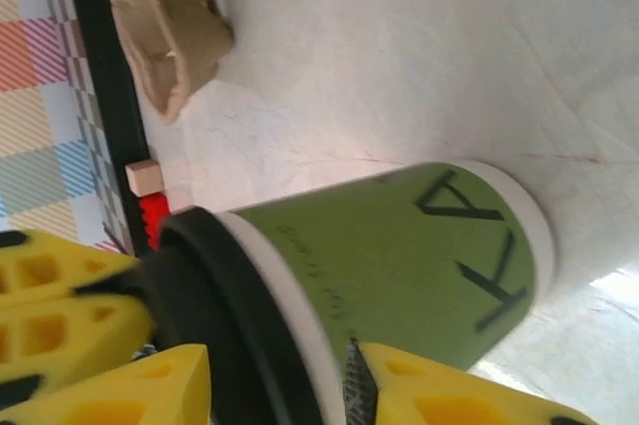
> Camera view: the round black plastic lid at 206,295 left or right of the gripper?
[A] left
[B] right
[A] left
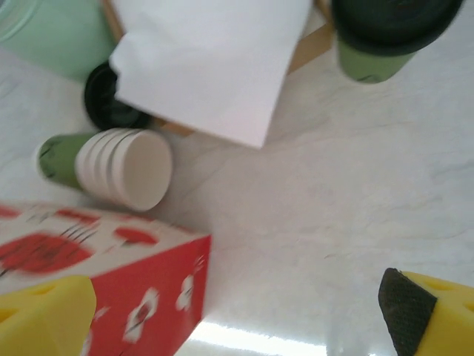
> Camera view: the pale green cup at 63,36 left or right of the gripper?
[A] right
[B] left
[B] left
